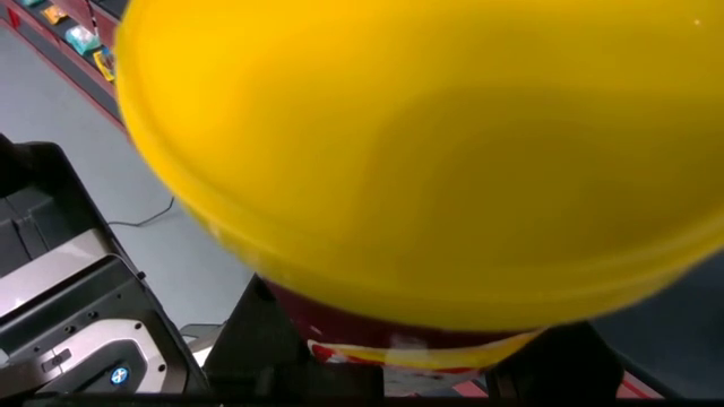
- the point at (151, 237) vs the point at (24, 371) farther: The point at (151, 237)
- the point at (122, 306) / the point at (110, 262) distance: 5.9 cm
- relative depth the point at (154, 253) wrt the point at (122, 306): 88.6 cm
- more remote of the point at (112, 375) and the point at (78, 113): The point at (78, 113)
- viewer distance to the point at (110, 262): 44.6 cm
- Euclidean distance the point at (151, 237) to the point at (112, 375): 105.3 cm
